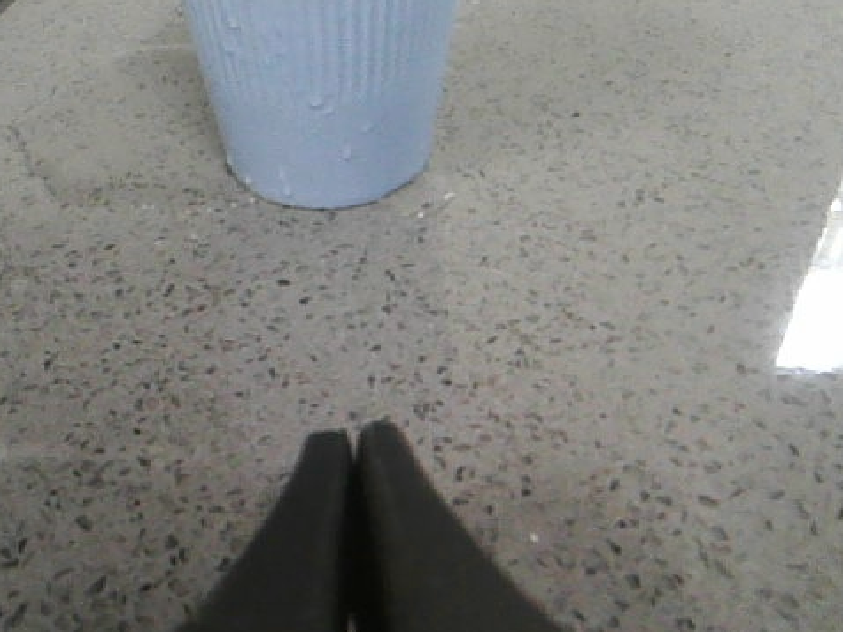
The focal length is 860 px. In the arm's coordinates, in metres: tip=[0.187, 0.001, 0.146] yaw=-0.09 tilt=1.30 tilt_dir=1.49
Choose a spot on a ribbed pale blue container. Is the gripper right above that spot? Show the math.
Ribbed pale blue container: pixel (312, 11)
Where the gripper would land: (377, 621)
Error right in the image ≈ -0.006 m
Error up in the image ≈ 0.102 m
Image right, in the arm's axes = (cos(yaw), sin(yaw)) = (cos(-0.09), sin(-0.09)) = (0.996, -0.090)
Image up, in the arm's axes = (-sin(yaw), cos(yaw)) = (0.090, 0.996)
Move = error right × image right + error up × image up = -0.006 × (0.996, -0.090) + 0.102 × (0.090, 0.996) = (0.003, 0.102) m
New position = tip + move = (0.187, 0.001) + (0.003, 0.102) = (0.190, 0.103) m
Distance to move = √(0.003² + 0.102²) = 0.102 m
Lined up (within 0.02 m)? 0.102 ≥ 0.02, so no
